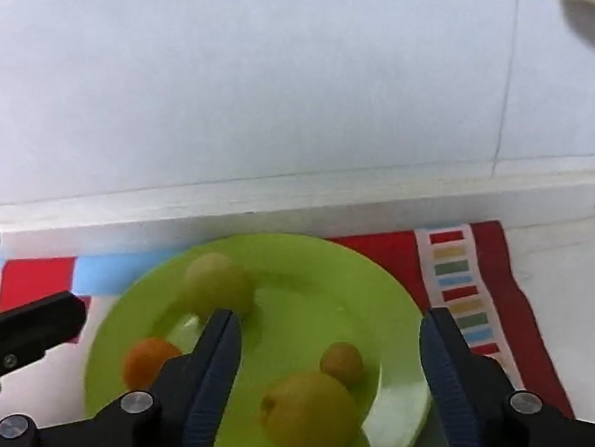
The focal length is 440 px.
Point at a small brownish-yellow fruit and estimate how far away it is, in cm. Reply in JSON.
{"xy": [342, 362], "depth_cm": 24.2}
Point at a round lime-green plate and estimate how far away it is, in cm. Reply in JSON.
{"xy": [396, 315], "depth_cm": 27.5}
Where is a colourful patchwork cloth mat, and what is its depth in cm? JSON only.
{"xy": [467, 280], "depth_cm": 31.4}
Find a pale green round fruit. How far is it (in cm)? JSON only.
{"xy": [219, 283], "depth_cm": 27.2}
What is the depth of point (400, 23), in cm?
27.2
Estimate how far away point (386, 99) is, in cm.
30.4
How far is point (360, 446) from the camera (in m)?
0.207
